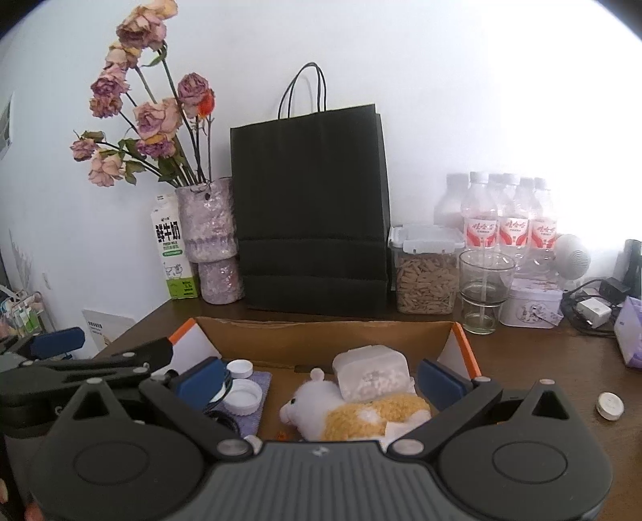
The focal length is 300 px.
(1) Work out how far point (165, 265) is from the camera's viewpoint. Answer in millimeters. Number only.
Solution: 591
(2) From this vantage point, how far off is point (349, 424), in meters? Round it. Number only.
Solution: 0.21
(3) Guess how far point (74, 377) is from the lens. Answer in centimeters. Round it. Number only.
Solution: 9
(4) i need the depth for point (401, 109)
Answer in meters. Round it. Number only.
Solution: 0.44
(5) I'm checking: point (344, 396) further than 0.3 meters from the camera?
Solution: No
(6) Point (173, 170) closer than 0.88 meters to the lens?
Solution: Yes
